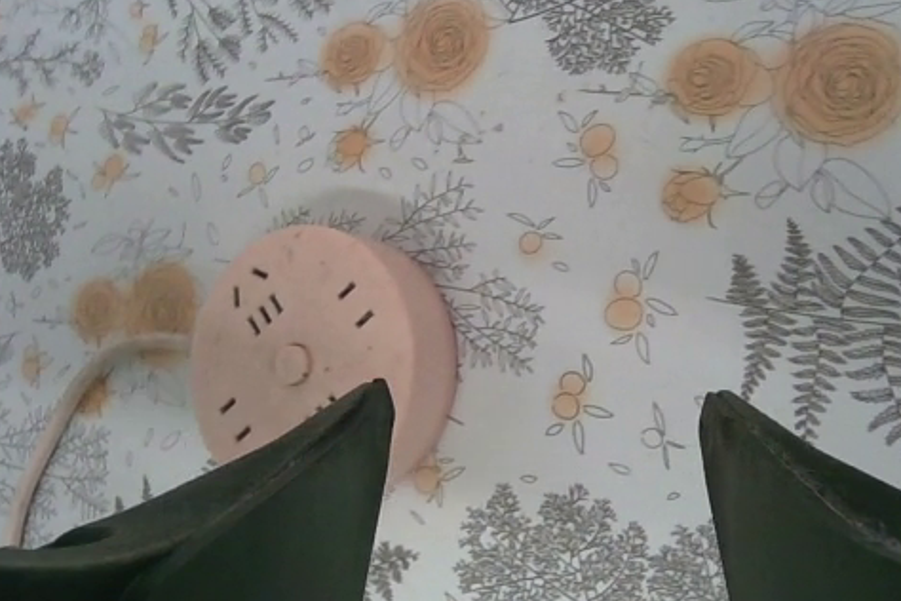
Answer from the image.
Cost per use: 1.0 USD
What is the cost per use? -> The cost per use is 1.0 USD.
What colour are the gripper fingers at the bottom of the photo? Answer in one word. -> Black
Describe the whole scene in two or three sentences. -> A round, pinkish device with slots in its top and a cord coming out of one side rests on a surface with a printed pattern. The pattern has orange flowers, small berries and grey ferns and sprigs on a pale background. Two dark gripper fingers reach in from the bottom of the view.
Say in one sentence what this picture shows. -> It shows a gripper's view of a round, corded object with slots, lying on a floral-patterned covering.
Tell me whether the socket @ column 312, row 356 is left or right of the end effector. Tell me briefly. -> The socket @ column 312, row 356? left.
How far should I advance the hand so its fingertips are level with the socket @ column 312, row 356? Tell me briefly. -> Approx. 7.5 cm.
